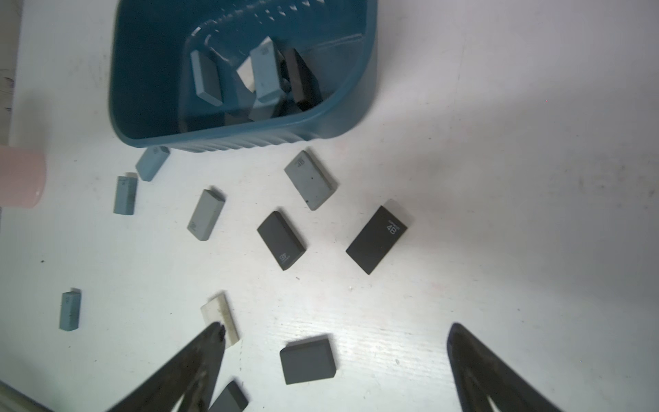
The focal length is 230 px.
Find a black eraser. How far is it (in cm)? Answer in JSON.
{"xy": [308, 359], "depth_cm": 19.0}
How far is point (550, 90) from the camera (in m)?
0.151
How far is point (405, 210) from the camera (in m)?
0.178
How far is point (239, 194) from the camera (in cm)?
23.6
